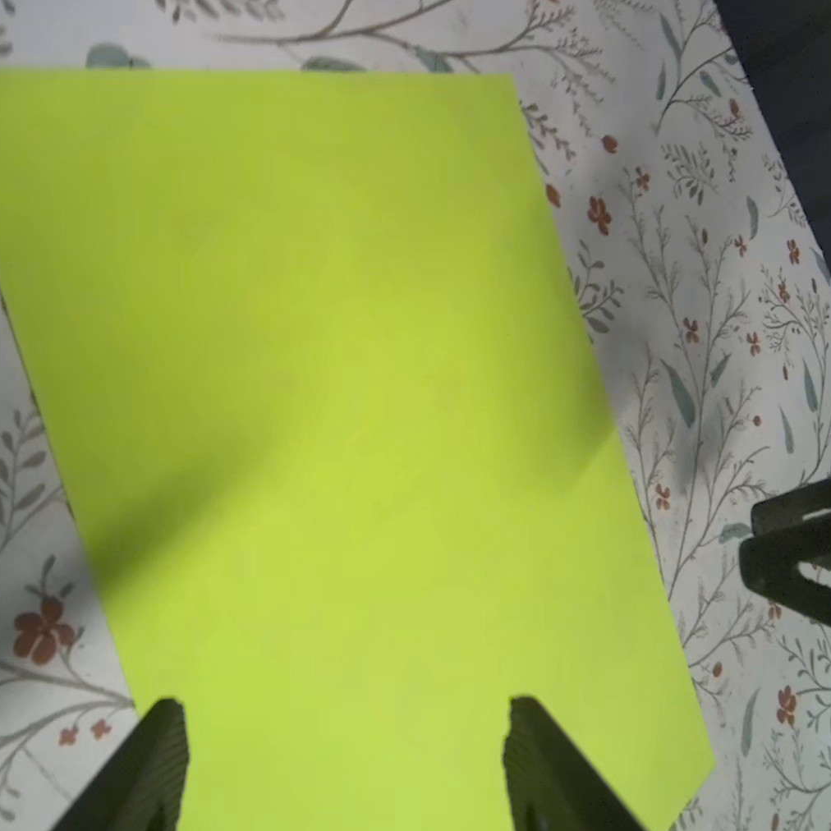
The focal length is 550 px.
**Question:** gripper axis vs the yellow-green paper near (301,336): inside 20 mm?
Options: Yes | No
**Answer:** No

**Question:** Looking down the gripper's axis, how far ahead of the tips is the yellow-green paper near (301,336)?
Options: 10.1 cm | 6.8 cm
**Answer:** 10.1 cm

